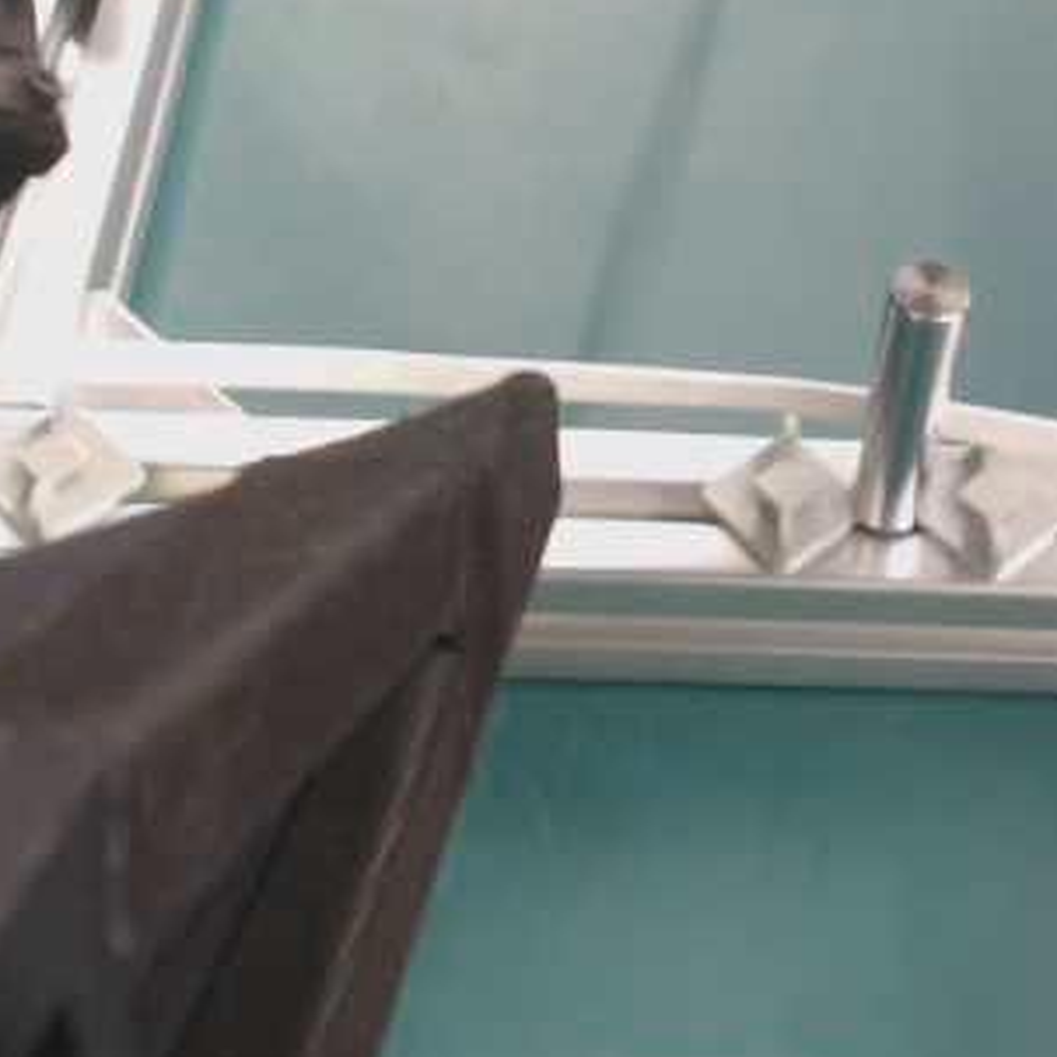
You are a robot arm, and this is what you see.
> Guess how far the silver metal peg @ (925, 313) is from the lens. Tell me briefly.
About 32.2 centimeters.
